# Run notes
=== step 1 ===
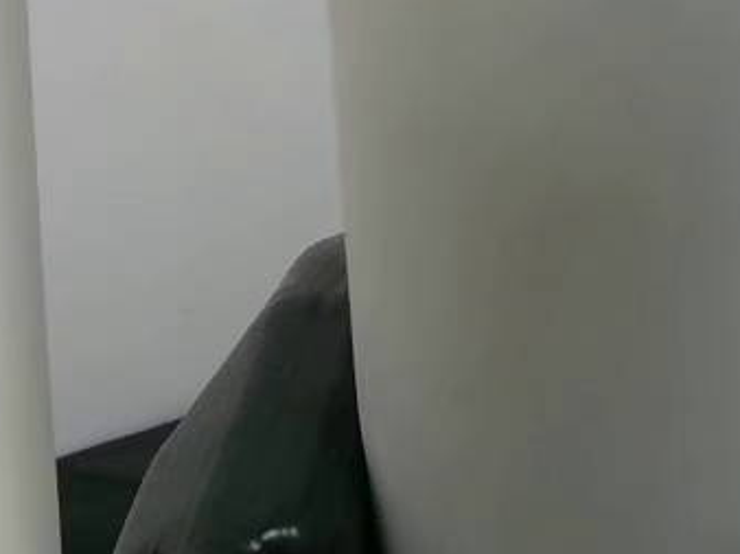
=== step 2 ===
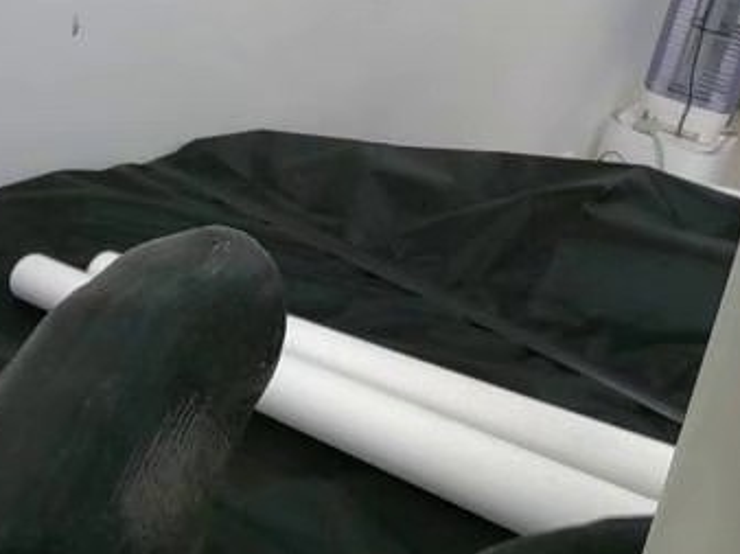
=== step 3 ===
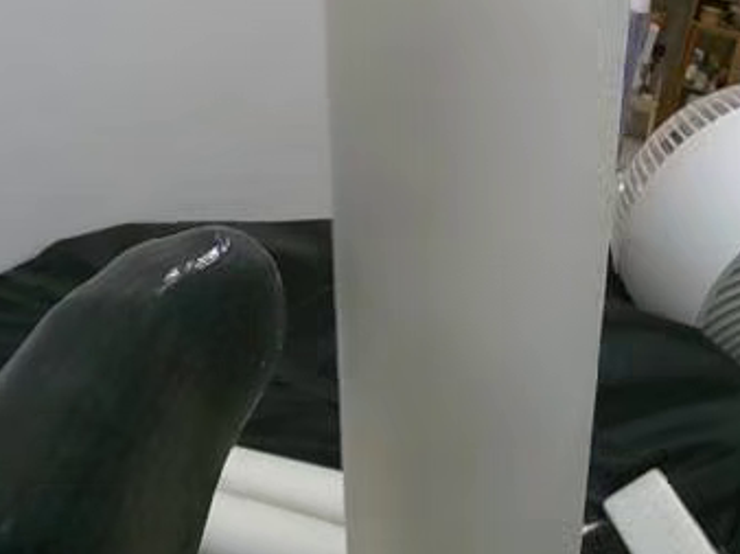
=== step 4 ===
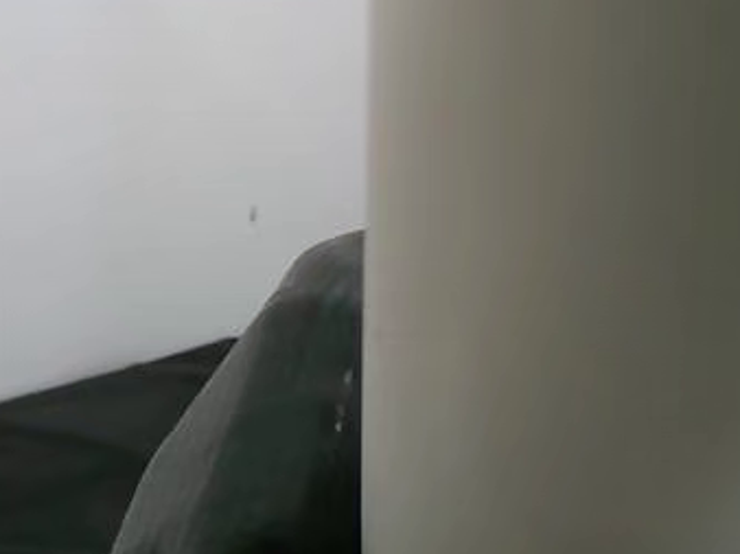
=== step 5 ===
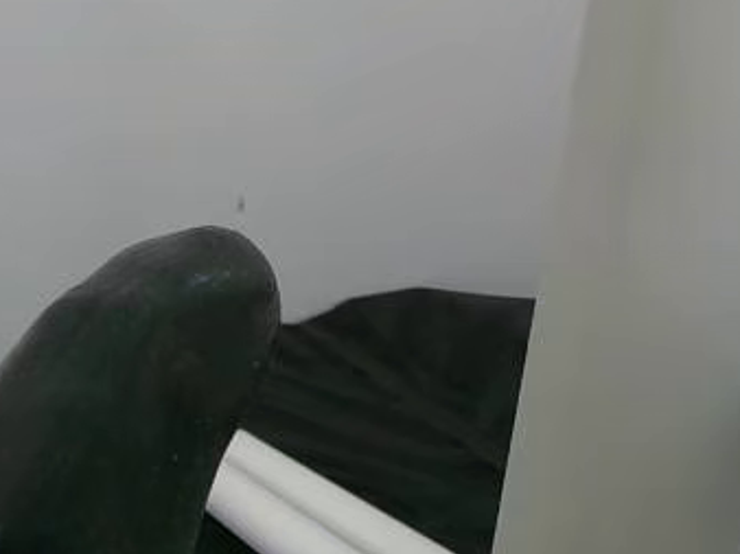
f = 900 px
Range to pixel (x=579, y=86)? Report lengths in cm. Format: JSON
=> {"value_cm": 8.4}
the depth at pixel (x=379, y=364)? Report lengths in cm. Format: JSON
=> {"value_cm": 74.9}
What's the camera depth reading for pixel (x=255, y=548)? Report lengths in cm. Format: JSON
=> {"value_cm": 50.5}
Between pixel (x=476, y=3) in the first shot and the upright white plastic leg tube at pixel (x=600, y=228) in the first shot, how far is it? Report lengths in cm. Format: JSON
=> {"value_cm": 1.7}
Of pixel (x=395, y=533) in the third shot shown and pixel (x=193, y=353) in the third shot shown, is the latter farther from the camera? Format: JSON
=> {"value": false}
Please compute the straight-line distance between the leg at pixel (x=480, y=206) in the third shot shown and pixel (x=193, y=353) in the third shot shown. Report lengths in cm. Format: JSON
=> {"value_cm": 3.1}
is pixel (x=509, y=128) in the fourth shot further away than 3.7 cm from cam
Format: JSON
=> {"value": true}
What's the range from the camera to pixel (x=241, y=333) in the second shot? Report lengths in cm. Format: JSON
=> {"value_cm": 8.5}
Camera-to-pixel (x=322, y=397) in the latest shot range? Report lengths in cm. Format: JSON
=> {"value_cm": 70.6}
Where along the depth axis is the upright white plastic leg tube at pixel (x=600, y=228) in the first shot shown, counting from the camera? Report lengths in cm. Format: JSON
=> {"value_cm": 5.5}
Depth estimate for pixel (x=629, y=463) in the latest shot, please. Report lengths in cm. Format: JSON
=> {"value_cm": 8.8}
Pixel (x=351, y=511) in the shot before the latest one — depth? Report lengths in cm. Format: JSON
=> {"value_cm": 6.7}
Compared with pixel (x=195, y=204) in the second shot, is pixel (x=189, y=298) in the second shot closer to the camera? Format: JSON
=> {"value": true}
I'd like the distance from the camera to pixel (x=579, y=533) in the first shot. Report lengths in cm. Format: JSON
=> {"value_cm": 5.7}
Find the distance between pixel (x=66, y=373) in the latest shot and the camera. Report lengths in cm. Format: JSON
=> {"value_cm": 6.8}
